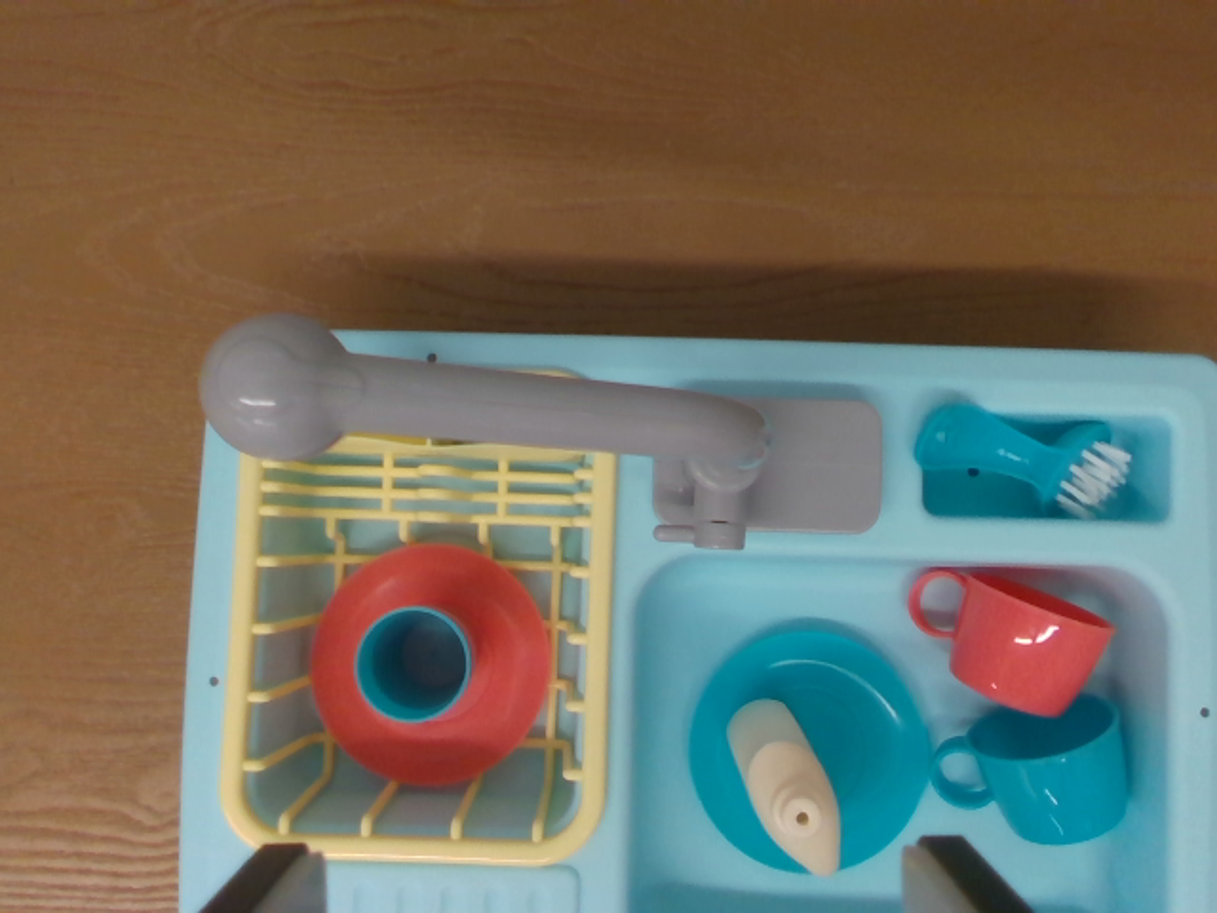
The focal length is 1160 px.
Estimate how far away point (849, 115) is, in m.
0.550
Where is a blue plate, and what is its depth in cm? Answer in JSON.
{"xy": [856, 712], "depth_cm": 48.6}
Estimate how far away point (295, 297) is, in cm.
55.1
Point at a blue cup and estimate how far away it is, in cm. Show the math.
Position in the image: (1054, 771)
Opposite edges: (940, 794), (1125, 760)
Size in the image = √((1125 − 940)² + (794 − 760)²) = 188 px
Actual size ≈ 7.5 cm
Distance from the camera = focal length × actual size / size in the image = 1160 × 7.5 / 188 = 46.3 cm
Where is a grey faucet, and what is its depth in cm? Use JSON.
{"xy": [286, 390], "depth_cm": 24.7}
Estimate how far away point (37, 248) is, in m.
0.555
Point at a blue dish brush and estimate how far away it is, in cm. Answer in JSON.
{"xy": [1075, 474], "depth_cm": 44.9}
